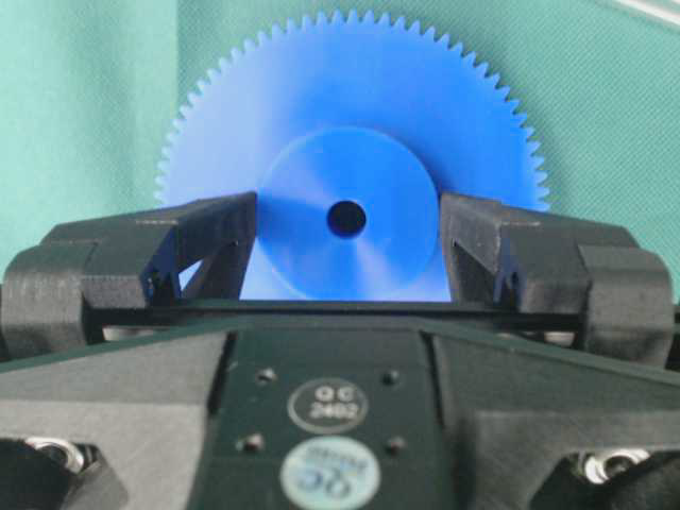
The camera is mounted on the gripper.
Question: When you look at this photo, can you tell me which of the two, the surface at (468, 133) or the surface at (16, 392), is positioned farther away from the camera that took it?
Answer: the surface at (468, 133)

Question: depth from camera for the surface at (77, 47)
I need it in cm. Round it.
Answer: 21 cm

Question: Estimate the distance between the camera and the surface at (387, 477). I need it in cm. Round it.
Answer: 8 cm

